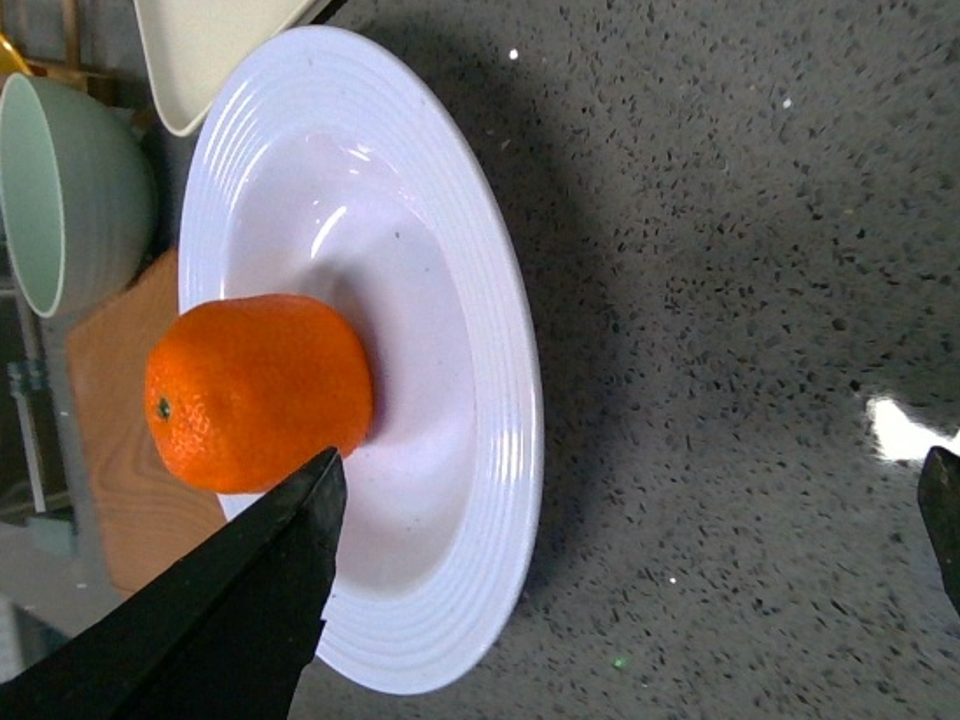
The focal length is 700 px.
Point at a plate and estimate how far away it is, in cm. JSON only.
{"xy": [340, 191], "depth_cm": 25.2}
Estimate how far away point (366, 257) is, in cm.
25.8
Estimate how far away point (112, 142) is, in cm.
36.6
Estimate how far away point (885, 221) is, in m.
0.139
